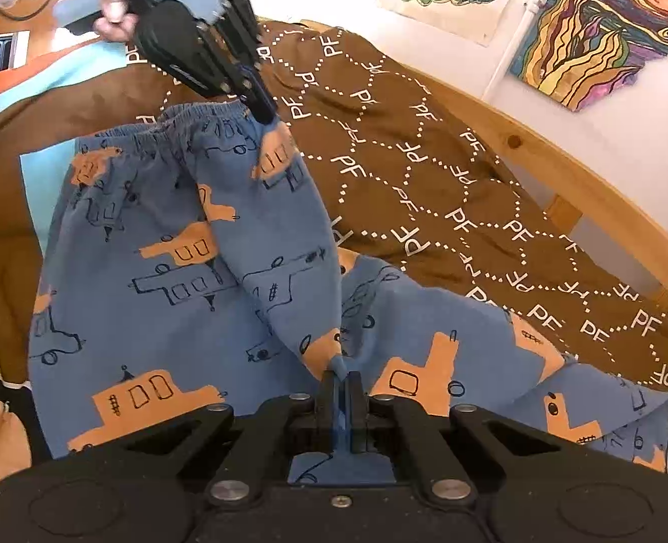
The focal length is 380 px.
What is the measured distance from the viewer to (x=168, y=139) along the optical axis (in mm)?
320

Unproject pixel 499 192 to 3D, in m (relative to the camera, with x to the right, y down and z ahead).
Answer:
(0.203, -0.100, 0.428)

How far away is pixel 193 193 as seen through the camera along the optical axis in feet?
1.05

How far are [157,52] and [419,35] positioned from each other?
0.55 metres

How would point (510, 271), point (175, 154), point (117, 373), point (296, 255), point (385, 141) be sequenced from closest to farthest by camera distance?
point (117, 373)
point (296, 255)
point (175, 154)
point (510, 271)
point (385, 141)

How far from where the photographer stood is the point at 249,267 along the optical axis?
26.0cm

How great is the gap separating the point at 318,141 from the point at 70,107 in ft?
0.87

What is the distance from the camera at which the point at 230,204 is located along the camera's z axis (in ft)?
0.97

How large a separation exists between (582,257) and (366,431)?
429mm

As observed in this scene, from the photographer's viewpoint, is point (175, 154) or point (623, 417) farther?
point (175, 154)

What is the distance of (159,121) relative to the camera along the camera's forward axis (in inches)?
13.15

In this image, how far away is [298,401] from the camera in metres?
0.10

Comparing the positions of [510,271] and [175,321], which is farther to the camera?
[510,271]

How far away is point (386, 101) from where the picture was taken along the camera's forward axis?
440 mm

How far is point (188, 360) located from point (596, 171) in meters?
0.55

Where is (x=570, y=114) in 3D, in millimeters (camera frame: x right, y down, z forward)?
(343, -236, 439)

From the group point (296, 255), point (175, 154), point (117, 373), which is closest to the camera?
point (117, 373)

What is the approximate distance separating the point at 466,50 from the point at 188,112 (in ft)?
1.51

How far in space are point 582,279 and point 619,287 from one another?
5.3 centimetres

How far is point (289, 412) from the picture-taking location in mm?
91

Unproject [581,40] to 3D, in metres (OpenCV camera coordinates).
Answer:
(0.361, -0.350, 0.390)

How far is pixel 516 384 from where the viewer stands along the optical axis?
18.5 cm

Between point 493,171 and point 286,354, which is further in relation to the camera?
point 493,171
